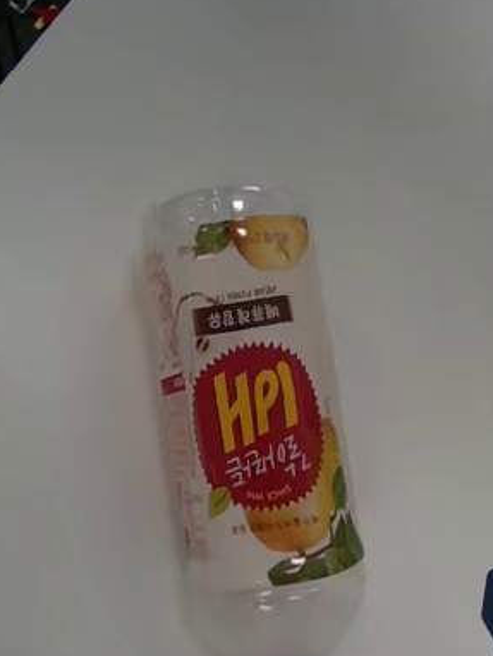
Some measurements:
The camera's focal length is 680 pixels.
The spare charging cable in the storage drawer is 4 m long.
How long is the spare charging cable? The spare charging cable is 4 m long.
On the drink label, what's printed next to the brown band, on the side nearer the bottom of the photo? A red badge with a jagged edge and yellow lettering is next to the brown band.
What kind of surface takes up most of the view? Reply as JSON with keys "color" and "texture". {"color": "white or light gray", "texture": "smooth and plain"}
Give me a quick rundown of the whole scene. A clear plastic bottle with a fruit-themed label is on a plain, pale surface, with the label print upside down. A dark area with a bit of red shows in the top left corner, and a dark blue shape pokes in at the lower right edge.
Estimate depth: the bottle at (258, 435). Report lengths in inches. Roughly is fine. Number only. 9
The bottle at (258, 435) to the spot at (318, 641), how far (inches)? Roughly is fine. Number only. 3
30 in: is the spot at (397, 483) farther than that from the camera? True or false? false
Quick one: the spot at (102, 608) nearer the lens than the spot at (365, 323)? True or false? true
